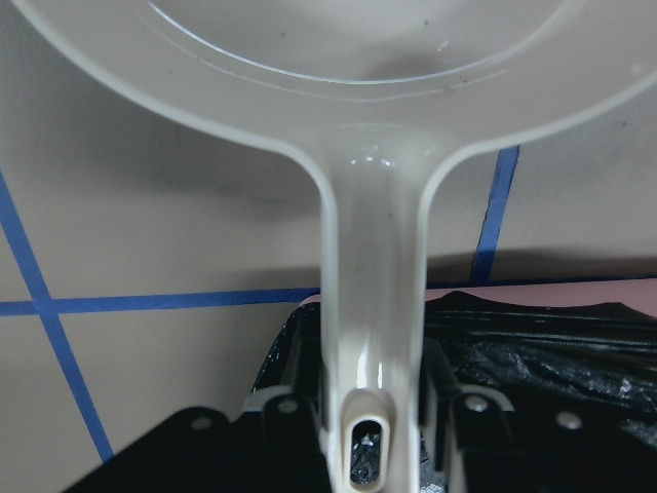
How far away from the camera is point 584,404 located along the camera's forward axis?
19.7 cm

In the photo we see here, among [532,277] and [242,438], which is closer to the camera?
[242,438]

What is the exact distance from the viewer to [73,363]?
0.281 meters

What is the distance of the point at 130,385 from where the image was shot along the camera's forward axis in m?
0.295

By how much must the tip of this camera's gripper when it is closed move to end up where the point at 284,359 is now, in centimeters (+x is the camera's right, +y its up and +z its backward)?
(-3.8, -2.1, -8.8)

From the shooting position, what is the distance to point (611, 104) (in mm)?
129

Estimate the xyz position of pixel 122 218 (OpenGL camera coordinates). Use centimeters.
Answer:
(-10.5, 1.3, -23.4)

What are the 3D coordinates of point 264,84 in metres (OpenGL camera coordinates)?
(-0.026, 0.057, -0.170)

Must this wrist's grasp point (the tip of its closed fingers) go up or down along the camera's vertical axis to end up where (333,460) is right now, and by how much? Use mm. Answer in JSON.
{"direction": "down", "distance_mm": 29}

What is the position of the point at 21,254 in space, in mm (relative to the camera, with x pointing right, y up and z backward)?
(-158, -5, -239)

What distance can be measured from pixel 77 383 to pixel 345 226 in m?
0.235

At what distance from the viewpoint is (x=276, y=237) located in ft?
0.812

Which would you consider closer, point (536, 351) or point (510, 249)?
point (536, 351)

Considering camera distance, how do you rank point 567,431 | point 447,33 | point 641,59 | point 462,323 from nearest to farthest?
point 567,431, point 641,59, point 447,33, point 462,323

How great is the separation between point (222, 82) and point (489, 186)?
0.145 m

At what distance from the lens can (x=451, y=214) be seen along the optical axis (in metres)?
0.249

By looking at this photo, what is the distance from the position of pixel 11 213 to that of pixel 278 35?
15.5 cm

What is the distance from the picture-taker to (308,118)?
0.150 metres

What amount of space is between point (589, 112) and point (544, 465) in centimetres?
9.1

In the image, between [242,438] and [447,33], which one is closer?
[242,438]

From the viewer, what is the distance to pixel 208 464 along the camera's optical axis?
0.099 meters

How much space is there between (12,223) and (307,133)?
6.82 inches

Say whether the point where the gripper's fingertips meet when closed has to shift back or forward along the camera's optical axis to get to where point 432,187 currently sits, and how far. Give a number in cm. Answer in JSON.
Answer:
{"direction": "back", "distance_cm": 2.6}

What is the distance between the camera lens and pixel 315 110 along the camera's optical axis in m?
0.157

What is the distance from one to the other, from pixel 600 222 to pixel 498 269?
59mm

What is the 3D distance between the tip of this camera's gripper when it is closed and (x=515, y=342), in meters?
0.089

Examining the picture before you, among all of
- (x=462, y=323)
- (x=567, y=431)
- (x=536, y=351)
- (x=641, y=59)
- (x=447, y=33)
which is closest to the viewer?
(x=567, y=431)
